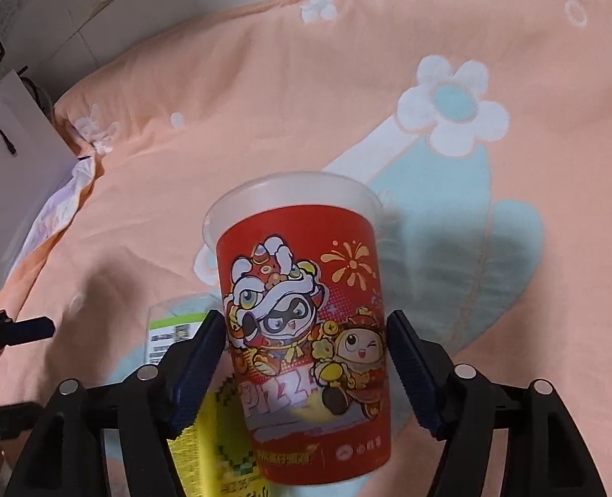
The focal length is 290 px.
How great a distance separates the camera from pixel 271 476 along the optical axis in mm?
85

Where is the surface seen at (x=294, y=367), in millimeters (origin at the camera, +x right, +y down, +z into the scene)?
(-4, 39, 89)

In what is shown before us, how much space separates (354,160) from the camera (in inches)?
9.20

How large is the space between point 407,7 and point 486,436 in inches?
10.44

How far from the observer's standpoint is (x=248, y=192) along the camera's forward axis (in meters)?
0.109

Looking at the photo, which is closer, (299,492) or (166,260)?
(299,492)

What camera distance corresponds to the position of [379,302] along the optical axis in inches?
4.31

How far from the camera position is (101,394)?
0.065m

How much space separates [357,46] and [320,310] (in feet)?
0.715

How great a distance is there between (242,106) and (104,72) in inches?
9.12

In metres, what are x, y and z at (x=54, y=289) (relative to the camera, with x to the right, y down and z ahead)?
(-0.294, 0.051, 0.245)

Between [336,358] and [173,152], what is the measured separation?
31.9 centimetres

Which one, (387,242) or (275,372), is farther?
(387,242)

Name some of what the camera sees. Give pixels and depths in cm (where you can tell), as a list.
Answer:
- clear bottle [192, 463]
- peach blanket [542, 61]
- red cup [306, 341]: 9.1 cm

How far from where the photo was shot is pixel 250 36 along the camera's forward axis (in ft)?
0.710

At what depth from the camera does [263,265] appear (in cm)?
10.1

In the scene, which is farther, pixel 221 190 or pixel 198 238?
pixel 221 190

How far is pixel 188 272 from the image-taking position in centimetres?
21.0
